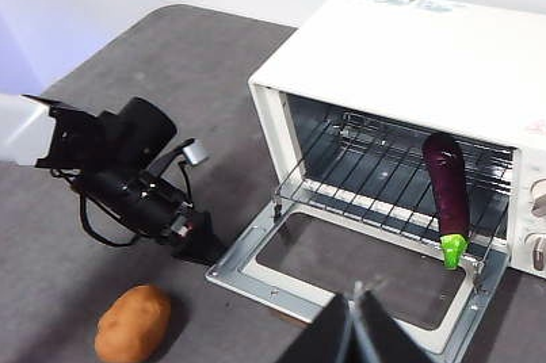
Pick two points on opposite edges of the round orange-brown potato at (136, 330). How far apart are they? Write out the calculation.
Real span ≈ 6.2 cm
Edge pixels: (111, 307), (155, 347)
Span in pixels = sqrt((155 - 111)^2 + (347 - 307)^2) = 59 px
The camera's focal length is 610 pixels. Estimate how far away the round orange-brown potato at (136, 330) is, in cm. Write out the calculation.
Distance from the camera = focal length * real span / span in pixels = 610 * 6.2 / 59 = 64.1 cm
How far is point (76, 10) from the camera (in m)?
1.367
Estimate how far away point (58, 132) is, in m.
0.565
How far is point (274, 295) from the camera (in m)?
0.645
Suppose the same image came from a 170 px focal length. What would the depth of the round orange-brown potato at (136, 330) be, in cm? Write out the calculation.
Distance from the camera = focal length * real span / span in pixels = 170 * 6.2 / 59 = 17.9 cm
